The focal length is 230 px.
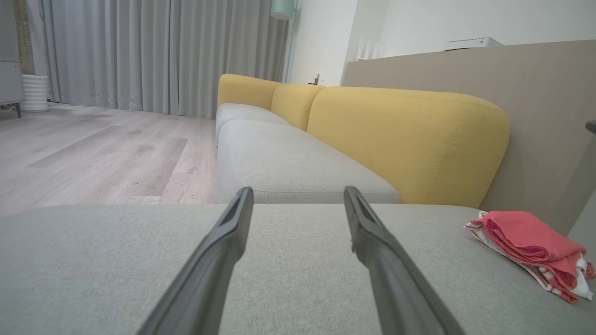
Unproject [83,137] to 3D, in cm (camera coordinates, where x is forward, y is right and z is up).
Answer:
(168.4, -164.8, 30.7)

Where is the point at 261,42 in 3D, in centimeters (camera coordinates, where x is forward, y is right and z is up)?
(327.4, -52.0, 196.6)

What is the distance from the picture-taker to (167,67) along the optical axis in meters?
2.989

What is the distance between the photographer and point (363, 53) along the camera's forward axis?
5.758 ft

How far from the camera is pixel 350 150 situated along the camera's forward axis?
3.699ft

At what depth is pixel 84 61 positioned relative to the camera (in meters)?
2.667

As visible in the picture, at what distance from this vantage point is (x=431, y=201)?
2.418 feet

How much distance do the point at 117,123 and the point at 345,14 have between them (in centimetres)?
237.3

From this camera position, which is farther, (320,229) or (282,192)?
(282,192)

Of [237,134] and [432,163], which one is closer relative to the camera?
[432,163]

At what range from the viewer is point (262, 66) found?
340.0cm

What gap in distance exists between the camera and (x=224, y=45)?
313.1cm

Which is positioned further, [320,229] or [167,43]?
[167,43]

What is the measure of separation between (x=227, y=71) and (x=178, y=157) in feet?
6.972

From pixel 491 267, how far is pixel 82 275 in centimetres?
52.2

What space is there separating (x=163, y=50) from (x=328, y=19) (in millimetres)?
2208

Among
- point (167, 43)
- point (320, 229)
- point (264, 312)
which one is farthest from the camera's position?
point (167, 43)

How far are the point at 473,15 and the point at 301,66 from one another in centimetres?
188.8

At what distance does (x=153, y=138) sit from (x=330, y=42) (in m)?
1.804

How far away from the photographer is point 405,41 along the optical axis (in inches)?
62.30

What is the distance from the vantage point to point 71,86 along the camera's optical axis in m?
2.708

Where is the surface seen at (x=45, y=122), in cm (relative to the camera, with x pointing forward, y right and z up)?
(187.8, -221.9, 48.2)

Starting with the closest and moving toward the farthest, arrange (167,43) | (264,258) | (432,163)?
(264,258), (432,163), (167,43)
